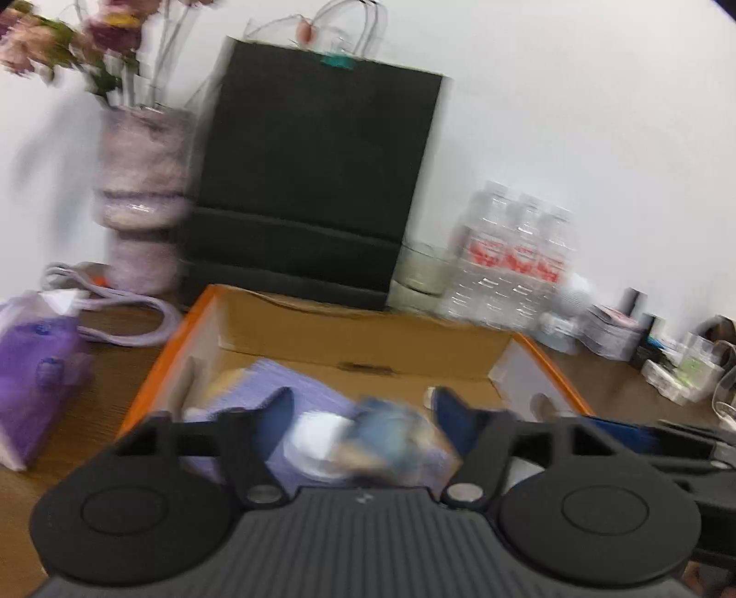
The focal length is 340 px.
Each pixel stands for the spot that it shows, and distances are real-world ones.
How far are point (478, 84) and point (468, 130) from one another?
0.08 metres

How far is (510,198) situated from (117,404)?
574mm

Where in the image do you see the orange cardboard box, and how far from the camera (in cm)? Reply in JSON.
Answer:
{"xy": [368, 341], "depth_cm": 34.9}

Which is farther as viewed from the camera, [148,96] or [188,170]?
[188,170]

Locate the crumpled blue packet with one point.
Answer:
(391, 437)

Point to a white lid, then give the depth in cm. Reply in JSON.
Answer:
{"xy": [318, 442], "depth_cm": 16.5}

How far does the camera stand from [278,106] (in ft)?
1.04

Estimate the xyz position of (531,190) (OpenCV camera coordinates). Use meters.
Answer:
(0.271, -0.195, 0.493)

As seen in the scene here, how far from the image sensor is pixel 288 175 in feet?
1.14

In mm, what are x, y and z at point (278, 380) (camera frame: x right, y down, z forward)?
(-56, 45, 213)

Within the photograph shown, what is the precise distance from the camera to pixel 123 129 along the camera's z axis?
276 millimetres

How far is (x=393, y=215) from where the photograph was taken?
1.218ft

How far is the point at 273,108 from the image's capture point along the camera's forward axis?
316 millimetres

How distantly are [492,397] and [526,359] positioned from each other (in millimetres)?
60

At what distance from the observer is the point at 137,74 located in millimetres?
248

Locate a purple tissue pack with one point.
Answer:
(37, 368)

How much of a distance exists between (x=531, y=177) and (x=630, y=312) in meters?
0.41

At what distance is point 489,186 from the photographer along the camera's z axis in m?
0.45

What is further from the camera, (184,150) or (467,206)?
(467,206)

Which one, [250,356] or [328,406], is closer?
[328,406]

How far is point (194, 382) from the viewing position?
244mm
